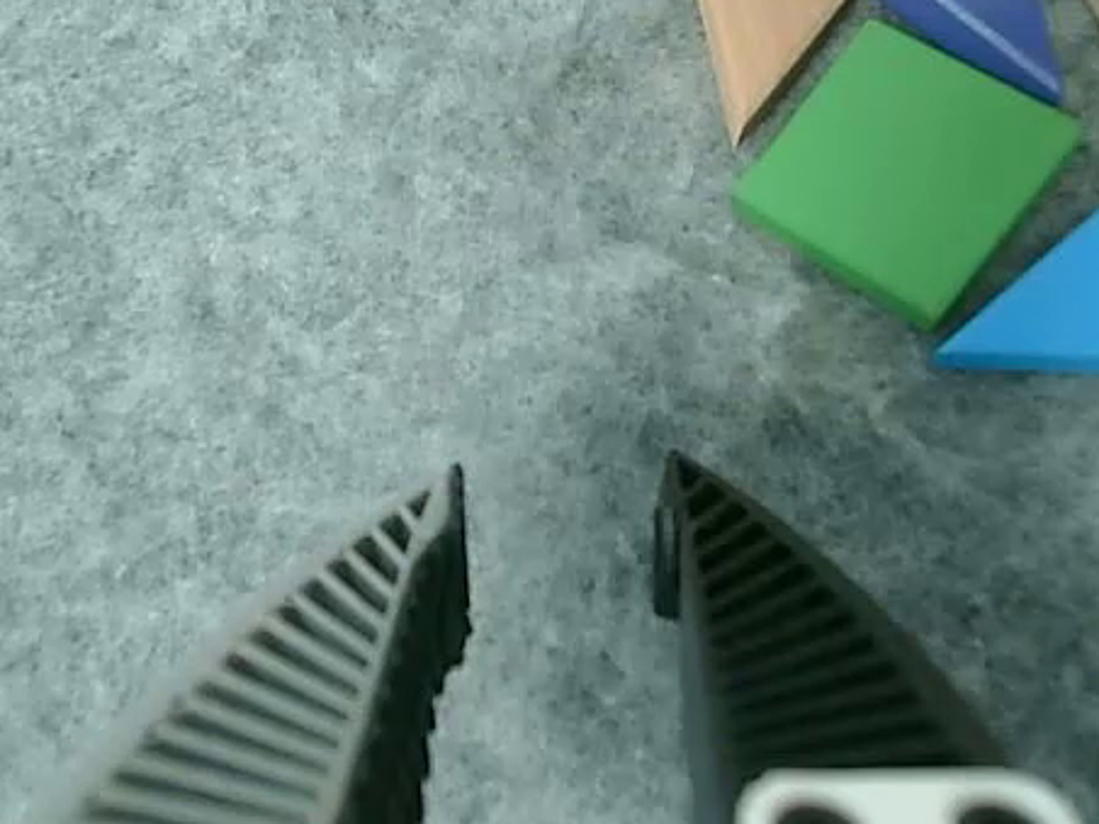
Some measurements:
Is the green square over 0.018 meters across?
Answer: yes
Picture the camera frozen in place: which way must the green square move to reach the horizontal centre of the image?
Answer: left
